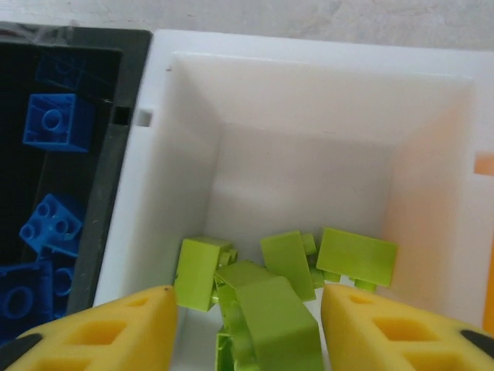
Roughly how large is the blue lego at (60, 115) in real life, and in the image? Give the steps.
Actual size ≈ 3.4 cm
Edges: (55, 149), (64, 94)
Size in pixels = √((64 − 55)² + (149 − 94)²) = 56 px
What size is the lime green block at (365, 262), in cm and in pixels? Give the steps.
Actual size ≈ 3.1 cm
Edges: (319, 251), (392, 269)
Size in pixels = √((392 − 319)² + (269 − 251)²) = 75 px
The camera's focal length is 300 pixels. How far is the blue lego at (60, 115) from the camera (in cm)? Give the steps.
Distance = focal length × actual size / size in pixels = 300 × 3.4 / 56 = 18.2 cm
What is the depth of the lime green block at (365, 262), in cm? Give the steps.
Distance = focal length × actual size / size in pixels = 300 × 3.1 / 75 = 12.4 cm
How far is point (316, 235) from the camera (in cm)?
16.6
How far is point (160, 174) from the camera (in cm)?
11.4
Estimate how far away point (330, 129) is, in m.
0.151
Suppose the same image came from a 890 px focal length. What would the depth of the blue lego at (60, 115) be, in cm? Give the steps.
Distance = focal length × actual size / size in pixels = 890 × 3.4 / 56 = 54.0 cm
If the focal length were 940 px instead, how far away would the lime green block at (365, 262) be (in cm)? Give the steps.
Distance = focal length × actual size / size in pixels = 940 × 3.1 / 75 = 38.9 cm
